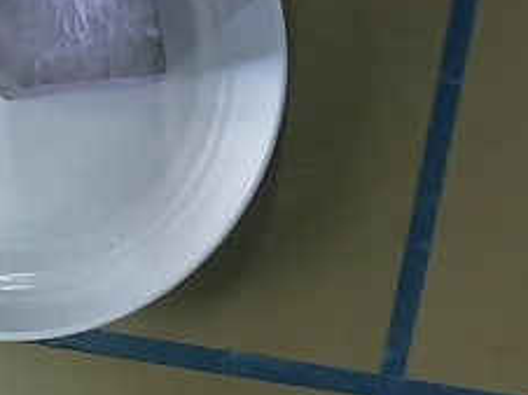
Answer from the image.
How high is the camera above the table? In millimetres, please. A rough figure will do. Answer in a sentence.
It's 419 mm up.
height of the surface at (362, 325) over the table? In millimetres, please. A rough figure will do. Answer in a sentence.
Its height is 0 mm.
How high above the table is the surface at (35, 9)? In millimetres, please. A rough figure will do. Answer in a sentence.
It's 41 mm up.
